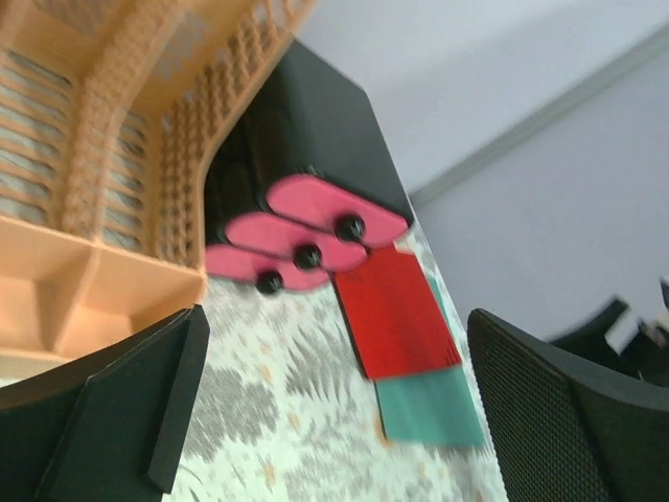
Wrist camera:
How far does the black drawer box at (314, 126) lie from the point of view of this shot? About 401 millimeters.
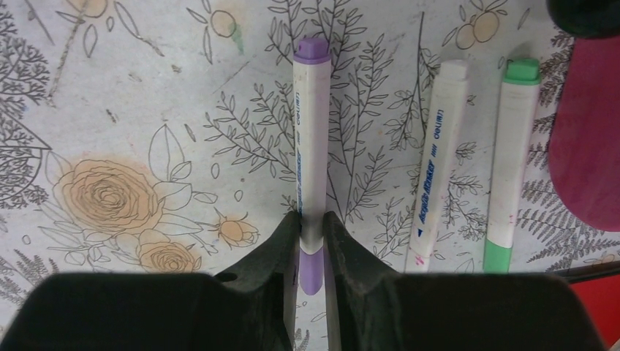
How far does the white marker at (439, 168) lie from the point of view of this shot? About 132 millimeters.
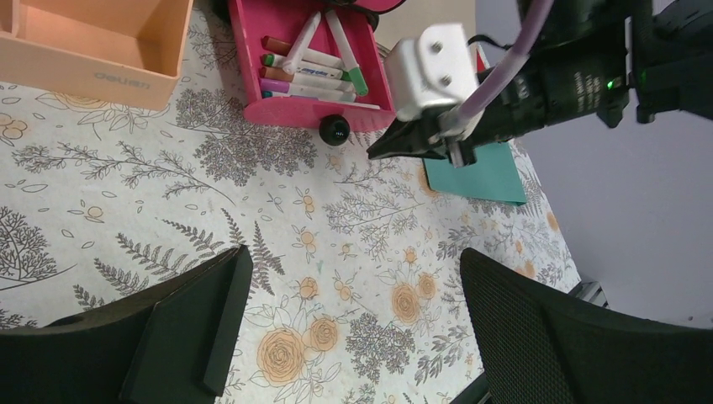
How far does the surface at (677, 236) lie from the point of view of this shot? About 650 millimeters.
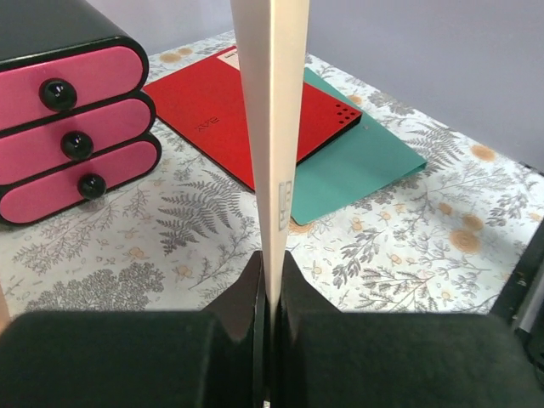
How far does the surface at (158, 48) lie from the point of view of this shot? About 725 millimeters.
